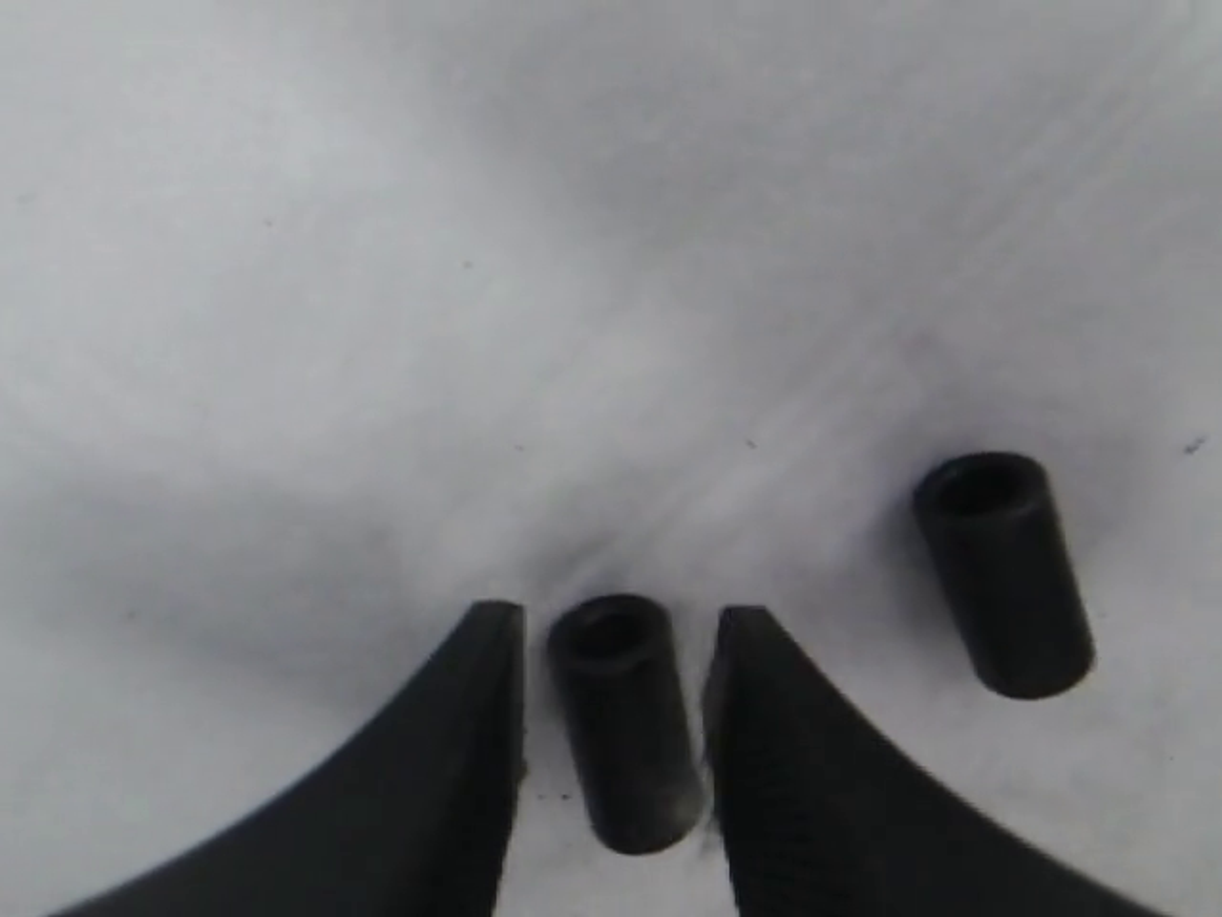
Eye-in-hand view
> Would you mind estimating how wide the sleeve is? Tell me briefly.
I'd put it at 1.7 cm.
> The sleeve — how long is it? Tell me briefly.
I'd guess 3.9 cm.
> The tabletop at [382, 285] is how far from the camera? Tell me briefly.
It's 12.2 cm away.
